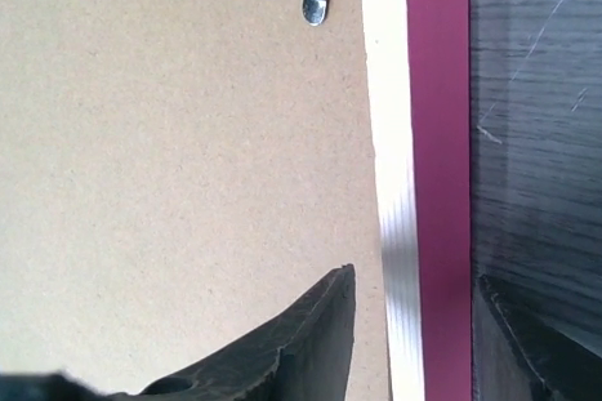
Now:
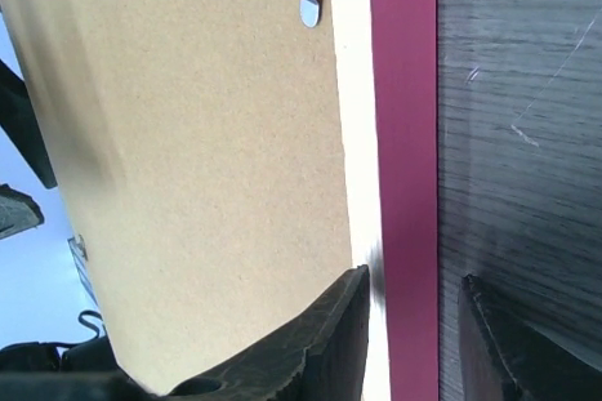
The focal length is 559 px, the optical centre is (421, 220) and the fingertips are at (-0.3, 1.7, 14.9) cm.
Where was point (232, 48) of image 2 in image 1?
[213, 48]
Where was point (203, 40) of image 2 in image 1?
[174, 41]
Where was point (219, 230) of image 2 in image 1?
[185, 242]
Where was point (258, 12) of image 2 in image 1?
[248, 10]
